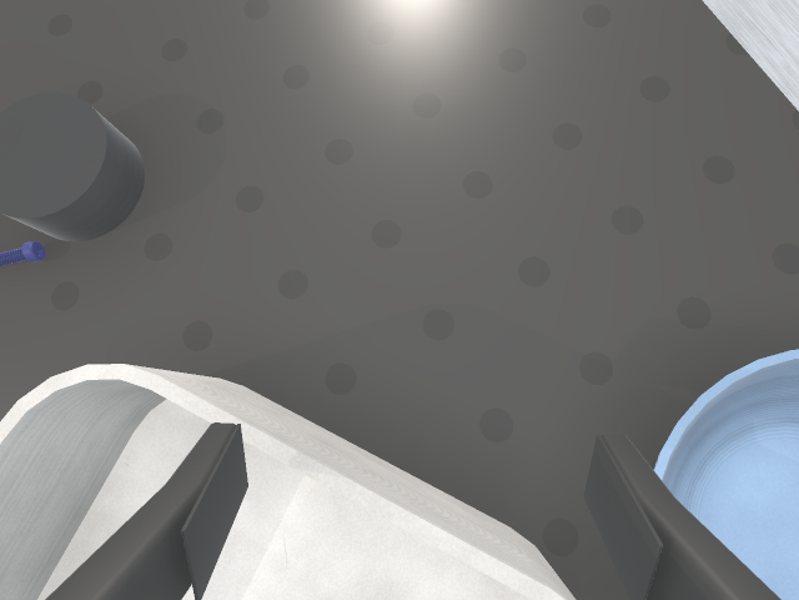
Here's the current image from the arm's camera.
The gripper's remaining advance to be level with the bolt is 4.3in.
The axial distance from the jaws to the cylinder is 4.3in.
With the gripper as reference, the cylinder sits to the left.
The alignment correction needed for the bolt in the gripper frame is 6.9in left and 0.8in up.
The forward offset of point (131, 303) from the gripper's fingertips along the tool axis is 4.0in.
To point right at the cylinder, the image-frame shift for the gripper is up.
Depth-wise, along the approach, point (435, 384) lies in front of the fingers by 3.0in.
The alignment correction needed for point (232, 0) in the gripper frame is 3.7in left and 5.2in up.
